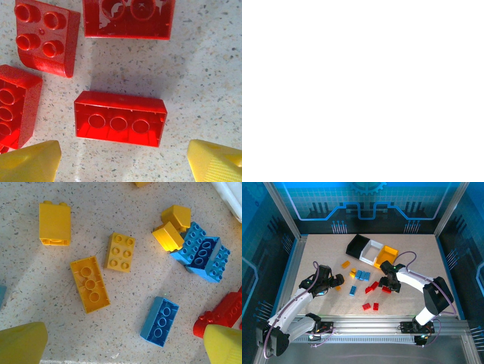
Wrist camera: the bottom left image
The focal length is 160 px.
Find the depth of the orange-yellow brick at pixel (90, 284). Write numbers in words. Eight inches.
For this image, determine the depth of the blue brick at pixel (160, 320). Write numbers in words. Nine inches.
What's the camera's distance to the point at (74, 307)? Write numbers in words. Eight inches.
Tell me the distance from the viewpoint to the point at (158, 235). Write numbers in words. Nine inches.
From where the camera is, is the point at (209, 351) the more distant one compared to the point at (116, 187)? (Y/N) N.
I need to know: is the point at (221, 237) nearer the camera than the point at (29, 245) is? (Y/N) N.
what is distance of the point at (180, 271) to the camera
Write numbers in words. Ten inches.
